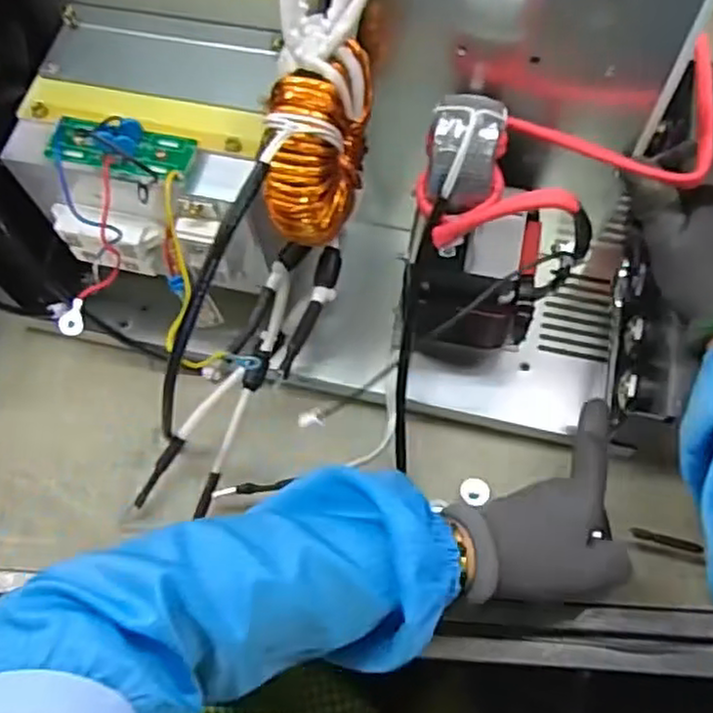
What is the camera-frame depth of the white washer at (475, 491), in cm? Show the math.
Edges: (459, 491), (490, 491)
Real size across the line of sight ≈ 2.3 cm
Size in pixels = 490 - 459 = 31 px
Focal length ≈ 690 px
Distance from the camera = focal length * real size / size in pixels = 690 * 2.3 / 31 = 51.2 cm
